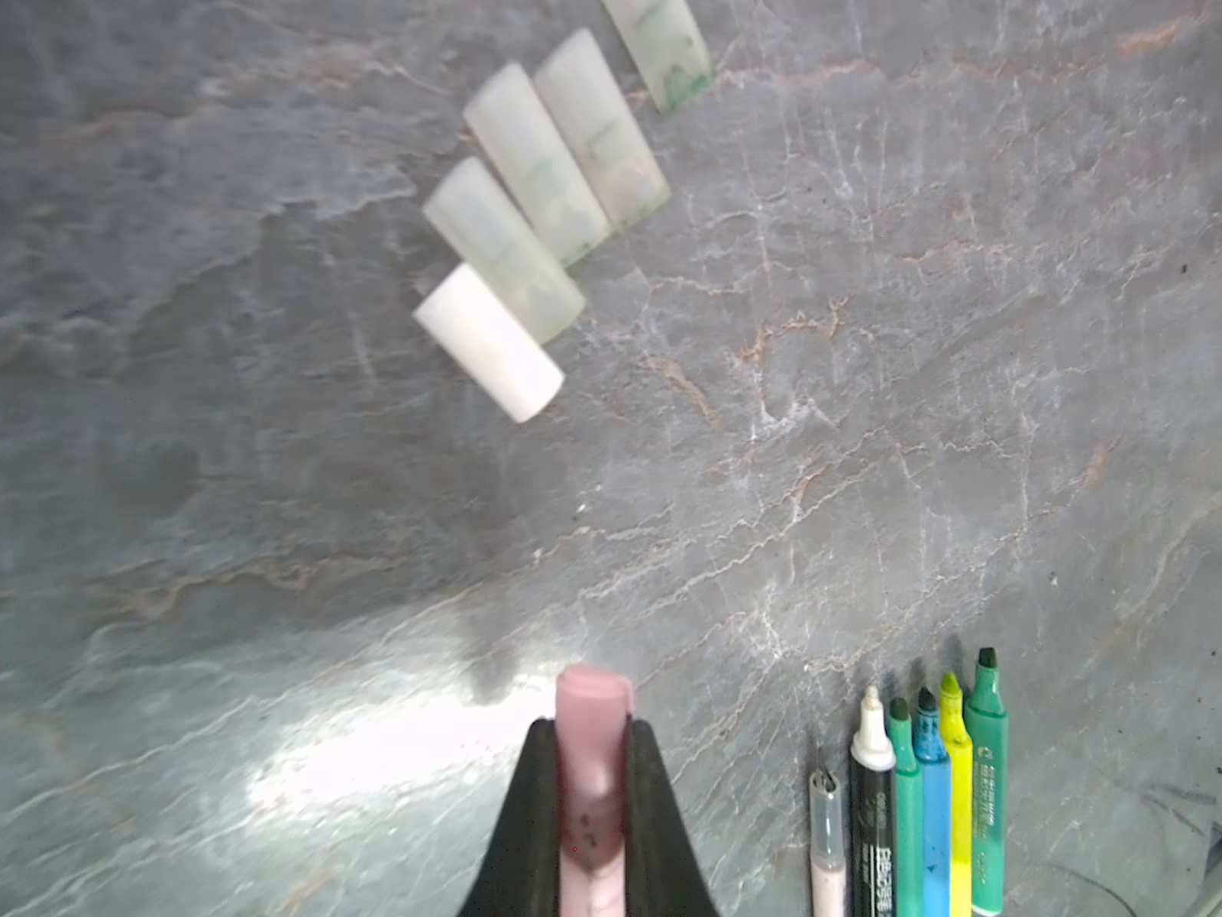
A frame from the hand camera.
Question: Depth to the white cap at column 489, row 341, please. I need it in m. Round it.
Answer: 0.11 metres, roughly.

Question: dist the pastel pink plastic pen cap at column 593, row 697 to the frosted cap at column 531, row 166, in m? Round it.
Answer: approx 0.10 metres

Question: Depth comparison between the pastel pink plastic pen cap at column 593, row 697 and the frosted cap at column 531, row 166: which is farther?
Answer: That's the frosted cap.

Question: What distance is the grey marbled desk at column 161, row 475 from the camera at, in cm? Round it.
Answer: Depth: 10 centimetres.

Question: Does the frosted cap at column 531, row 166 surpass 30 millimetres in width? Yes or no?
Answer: no

